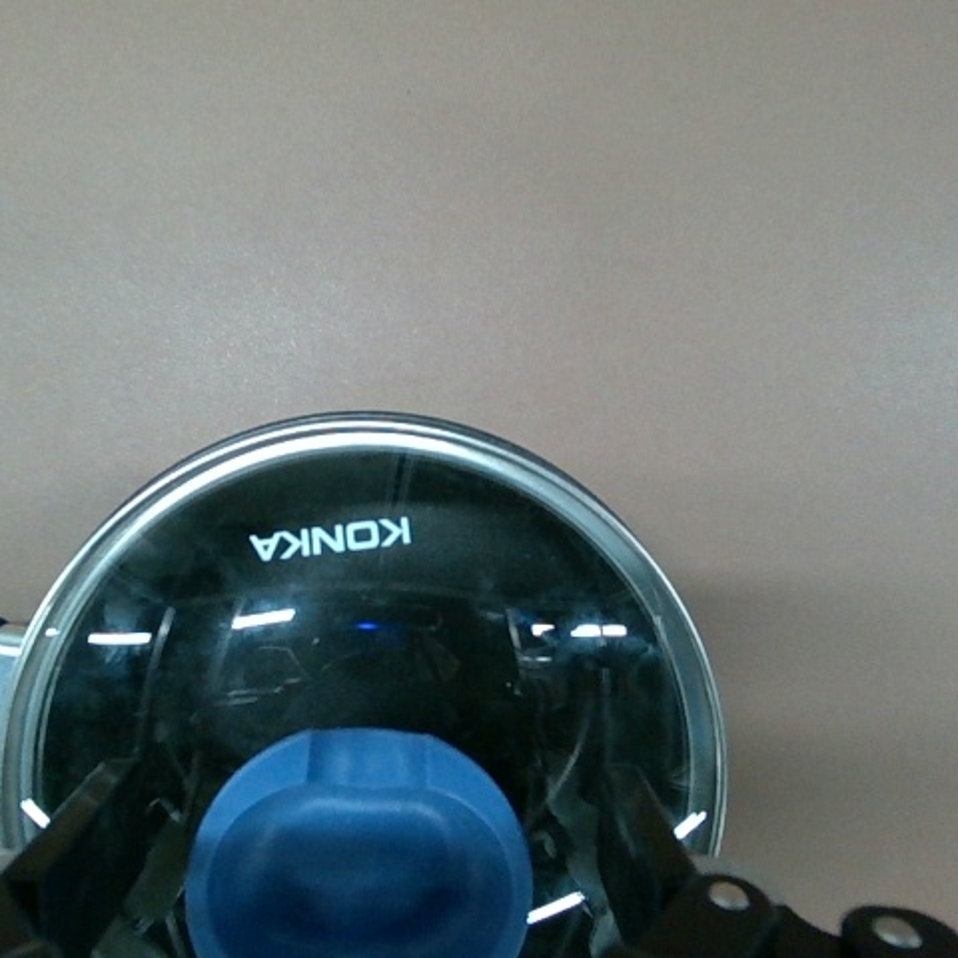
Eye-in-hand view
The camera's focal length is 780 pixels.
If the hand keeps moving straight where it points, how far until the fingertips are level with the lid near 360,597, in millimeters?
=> 8 millimeters.
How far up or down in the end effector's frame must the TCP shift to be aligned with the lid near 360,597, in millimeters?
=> Up by 38 millimeters.
